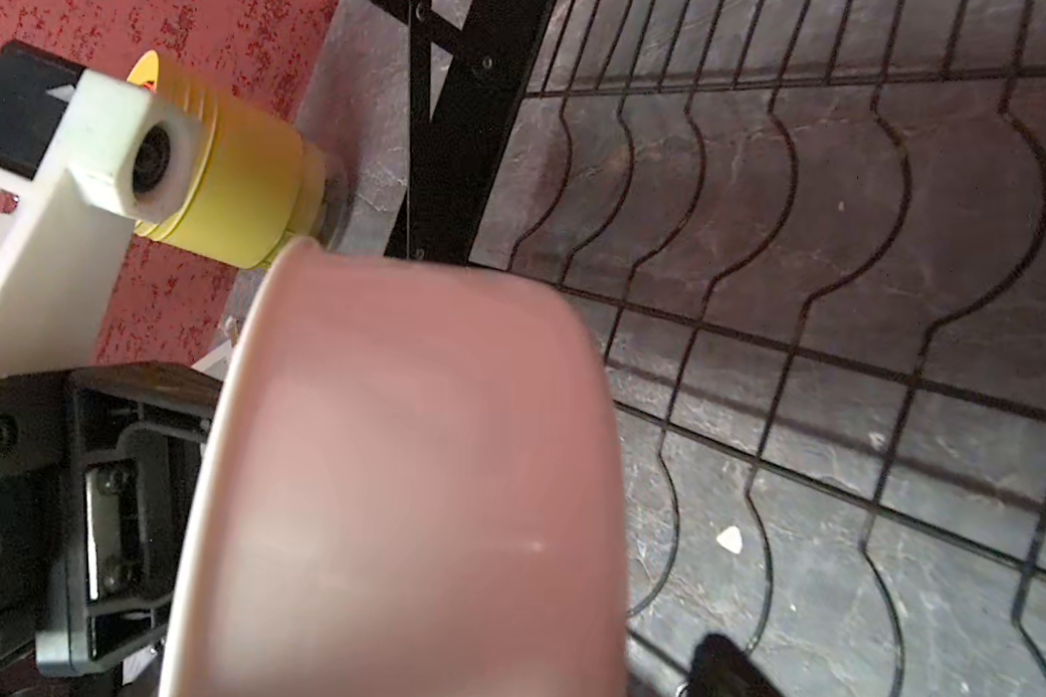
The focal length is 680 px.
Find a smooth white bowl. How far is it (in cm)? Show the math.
Pixel: (391, 687)
Opposite edges: (180, 572), (624, 607)
Apparent size = sqrt((624 - 180)^2 + (607 - 572)^2) = 445 px
Physical size ≈ 4.8 cm
Depth = focal length * physical size / apparent size = 680 * 4.8 / 445 = 7.3 cm
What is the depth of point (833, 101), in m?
0.23
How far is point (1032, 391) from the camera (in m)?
0.18
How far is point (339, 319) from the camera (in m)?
0.09
